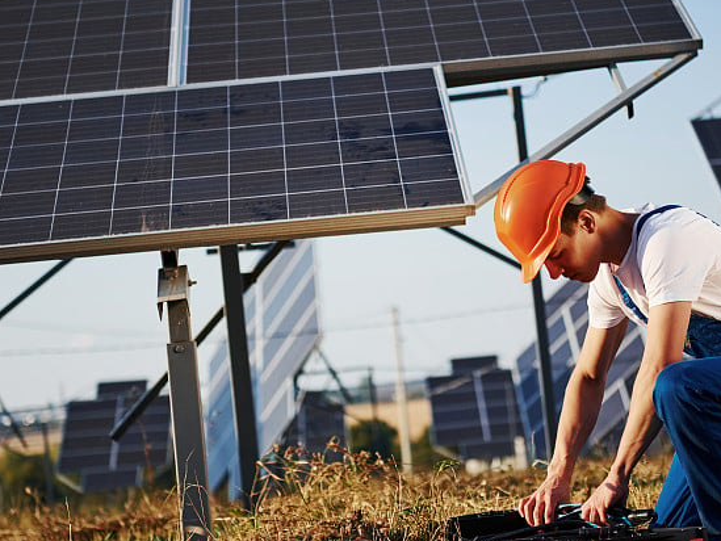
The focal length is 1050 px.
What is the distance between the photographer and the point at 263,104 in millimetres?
5402

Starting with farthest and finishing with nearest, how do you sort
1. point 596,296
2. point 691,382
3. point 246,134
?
point 246,134, point 596,296, point 691,382

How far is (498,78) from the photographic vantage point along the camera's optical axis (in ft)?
19.2

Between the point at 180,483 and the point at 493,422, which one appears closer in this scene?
the point at 180,483

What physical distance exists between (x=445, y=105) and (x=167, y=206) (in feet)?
4.97

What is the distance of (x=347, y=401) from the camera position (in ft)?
45.0

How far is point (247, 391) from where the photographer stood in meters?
6.45

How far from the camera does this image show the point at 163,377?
6.75 metres

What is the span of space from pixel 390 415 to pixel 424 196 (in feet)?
89.5

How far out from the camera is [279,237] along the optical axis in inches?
184

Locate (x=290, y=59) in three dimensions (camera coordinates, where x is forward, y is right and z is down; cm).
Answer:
(579, -38, -116)

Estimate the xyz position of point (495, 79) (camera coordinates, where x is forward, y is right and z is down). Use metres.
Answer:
(5.89, 0.76, -1.08)

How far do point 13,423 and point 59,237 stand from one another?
375 inches

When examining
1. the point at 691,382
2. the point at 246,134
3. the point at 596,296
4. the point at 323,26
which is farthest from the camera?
the point at 323,26

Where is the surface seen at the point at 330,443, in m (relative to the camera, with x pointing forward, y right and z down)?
(4.86, -0.14, 0.80)

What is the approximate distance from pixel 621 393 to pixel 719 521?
10942mm

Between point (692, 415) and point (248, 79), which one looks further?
point (248, 79)

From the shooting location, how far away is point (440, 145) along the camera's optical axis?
5032 mm

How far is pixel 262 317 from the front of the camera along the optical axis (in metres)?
17.2

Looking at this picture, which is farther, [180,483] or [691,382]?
[180,483]

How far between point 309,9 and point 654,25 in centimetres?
204

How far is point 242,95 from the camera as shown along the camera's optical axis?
5459 mm

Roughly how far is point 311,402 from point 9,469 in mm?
15434
